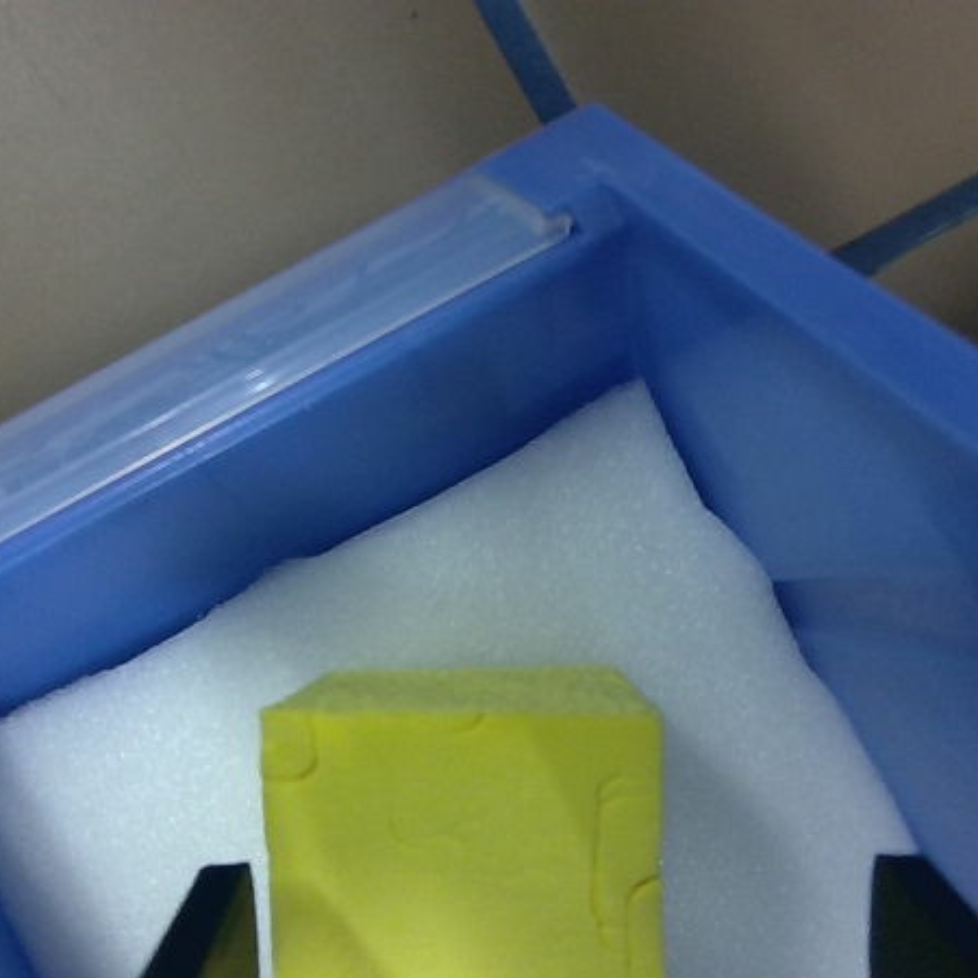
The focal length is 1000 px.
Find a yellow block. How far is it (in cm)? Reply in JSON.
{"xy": [464, 816], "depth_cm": 14.7}
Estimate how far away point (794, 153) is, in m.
0.25
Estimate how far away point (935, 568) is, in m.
0.13
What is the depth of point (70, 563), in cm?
18.6
